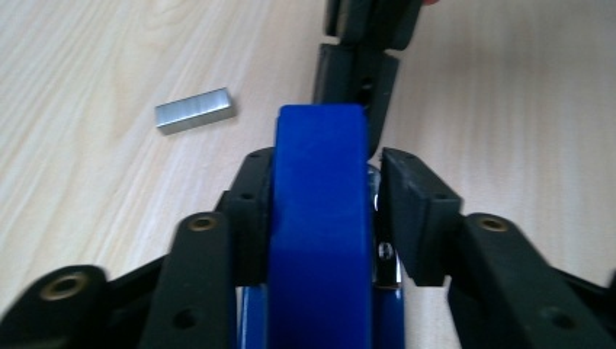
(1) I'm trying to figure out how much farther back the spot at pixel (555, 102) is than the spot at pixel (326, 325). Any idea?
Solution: 8.2 cm
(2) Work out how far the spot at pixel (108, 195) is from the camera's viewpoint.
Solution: 14.4 cm
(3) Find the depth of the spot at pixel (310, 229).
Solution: 6.7 cm
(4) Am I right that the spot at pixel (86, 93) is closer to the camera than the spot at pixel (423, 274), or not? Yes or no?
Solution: No
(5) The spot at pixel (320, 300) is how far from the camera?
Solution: 6.2 cm
